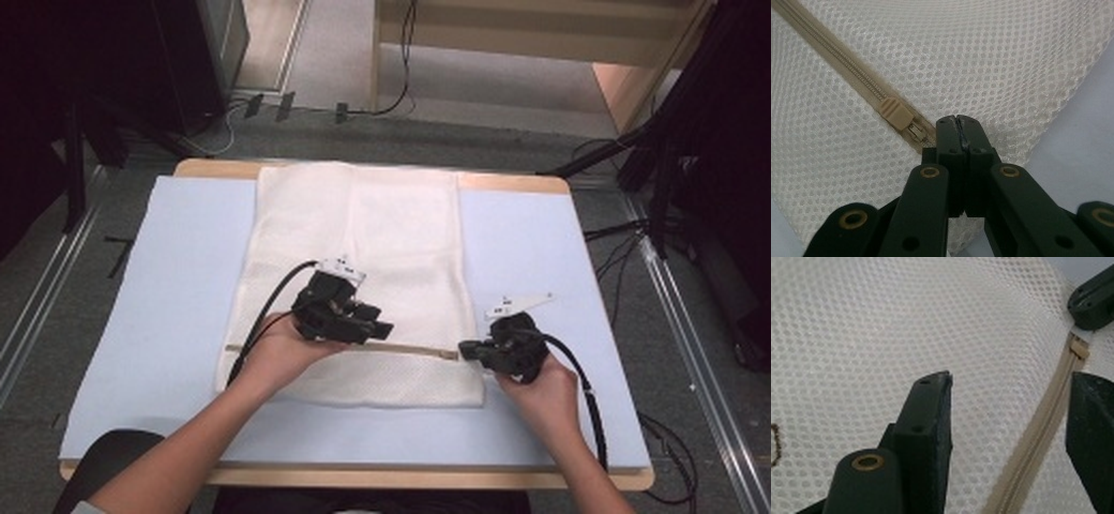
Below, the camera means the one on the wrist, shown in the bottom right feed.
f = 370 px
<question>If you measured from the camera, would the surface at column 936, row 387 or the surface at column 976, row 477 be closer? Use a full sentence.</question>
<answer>Measured from the camera, the closer of the surface at column 936, row 387 and the surface at column 976, row 477 is the surface at column 936, row 387.</answer>
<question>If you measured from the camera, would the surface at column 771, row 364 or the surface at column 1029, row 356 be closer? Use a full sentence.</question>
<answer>Measured from the camera, the closer of the surface at column 771, row 364 and the surface at column 1029, row 356 is the surface at column 771, row 364.</answer>
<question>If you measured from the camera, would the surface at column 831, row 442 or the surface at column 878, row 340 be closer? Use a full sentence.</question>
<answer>Measured from the camera, the closer of the surface at column 831, row 442 and the surface at column 878, row 340 is the surface at column 831, row 442.</answer>
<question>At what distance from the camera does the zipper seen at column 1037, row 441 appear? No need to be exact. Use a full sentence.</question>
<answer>The zipper seen at column 1037, row 441 appears at a camera distance of 17 cm.</answer>
